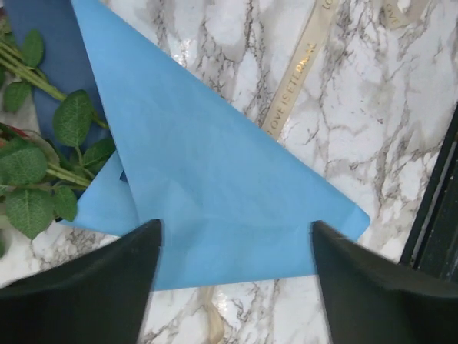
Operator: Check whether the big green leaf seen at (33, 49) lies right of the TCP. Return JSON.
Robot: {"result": false}
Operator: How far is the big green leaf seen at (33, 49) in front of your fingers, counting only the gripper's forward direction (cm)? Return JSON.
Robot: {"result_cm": 18.8}
